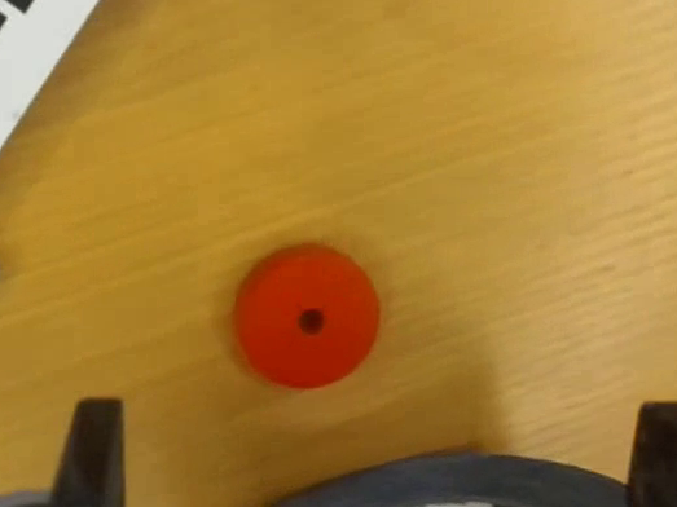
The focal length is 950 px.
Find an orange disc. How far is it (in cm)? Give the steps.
Location: (304, 312)
Opposite edges: (242, 348), (371, 284)
Apparent size = sqrt((371 - 242)^2 + (348 - 284)^2) = 144 px
Actual size: about 3.6 cm
Distance = focal length * actual size / apparent size = 950 * 3.6 / 144 = 23.8 cm
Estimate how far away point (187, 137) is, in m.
0.23
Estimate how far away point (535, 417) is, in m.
0.27
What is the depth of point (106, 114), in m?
0.23
